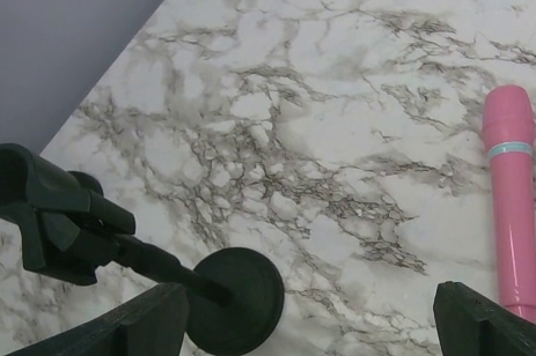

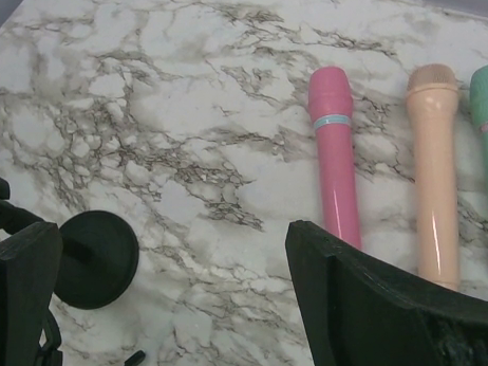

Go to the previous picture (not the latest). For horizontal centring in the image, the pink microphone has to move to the left.
